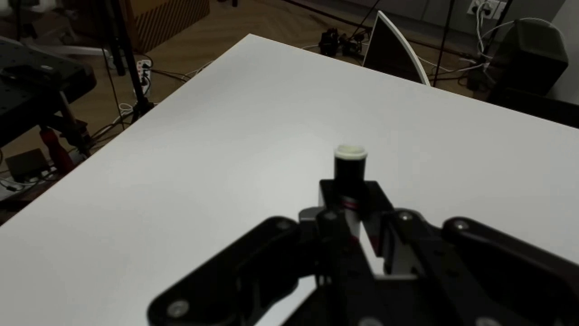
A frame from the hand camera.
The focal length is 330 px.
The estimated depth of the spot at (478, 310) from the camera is 73 millimetres.
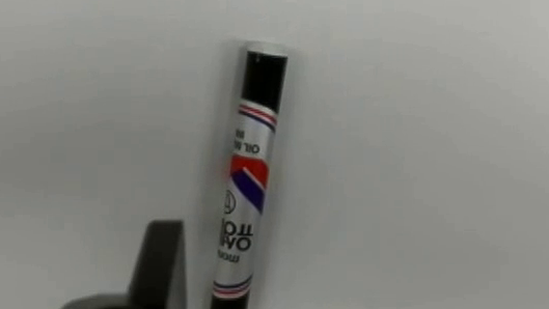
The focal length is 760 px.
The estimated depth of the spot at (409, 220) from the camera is 330 millimetres.
